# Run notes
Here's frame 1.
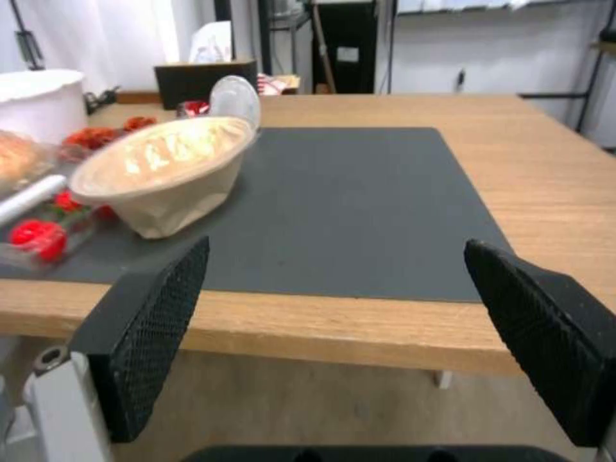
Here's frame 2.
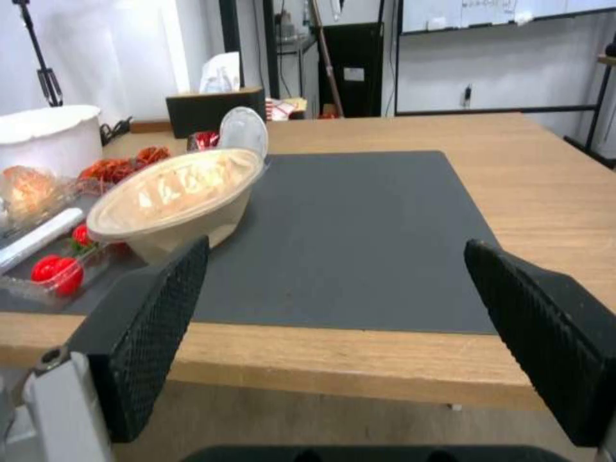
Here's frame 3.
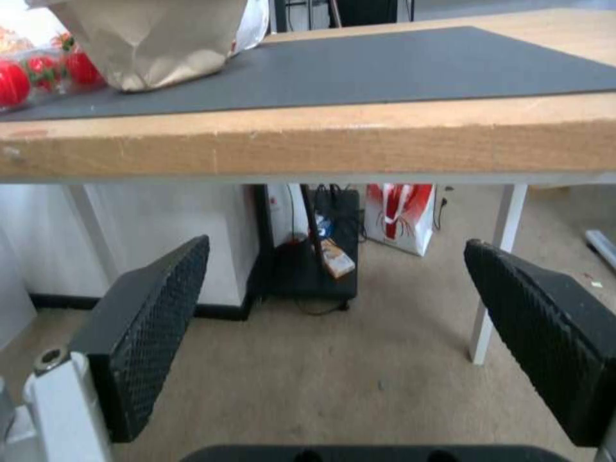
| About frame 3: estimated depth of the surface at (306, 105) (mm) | 206 |
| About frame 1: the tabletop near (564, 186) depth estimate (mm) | 377 |
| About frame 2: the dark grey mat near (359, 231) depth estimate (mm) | 381 |
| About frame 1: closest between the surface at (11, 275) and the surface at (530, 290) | surface at (530, 290) |
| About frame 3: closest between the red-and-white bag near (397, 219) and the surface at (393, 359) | surface at (393, 359) |
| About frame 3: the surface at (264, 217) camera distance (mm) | 1110 |
